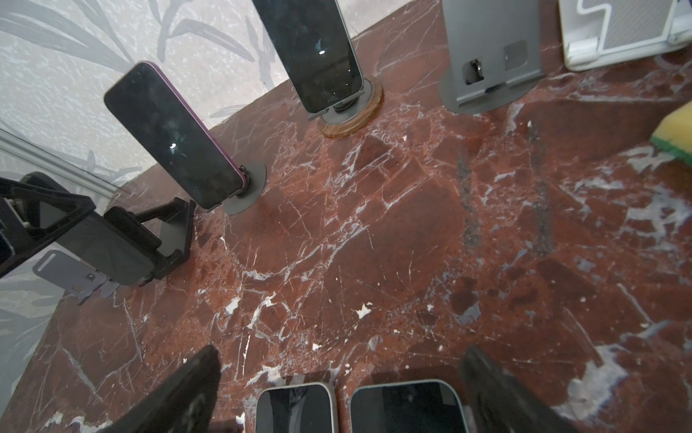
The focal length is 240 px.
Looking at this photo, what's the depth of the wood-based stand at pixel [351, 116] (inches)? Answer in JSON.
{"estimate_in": 11.7}

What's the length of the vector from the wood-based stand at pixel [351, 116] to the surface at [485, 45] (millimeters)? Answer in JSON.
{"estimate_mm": 146}

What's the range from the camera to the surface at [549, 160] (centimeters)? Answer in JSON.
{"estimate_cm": 17.9}

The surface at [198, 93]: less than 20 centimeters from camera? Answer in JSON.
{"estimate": false}

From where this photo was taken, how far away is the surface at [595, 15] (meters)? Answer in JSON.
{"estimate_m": 0.173}

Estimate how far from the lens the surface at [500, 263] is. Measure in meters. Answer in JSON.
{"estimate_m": 0.166}

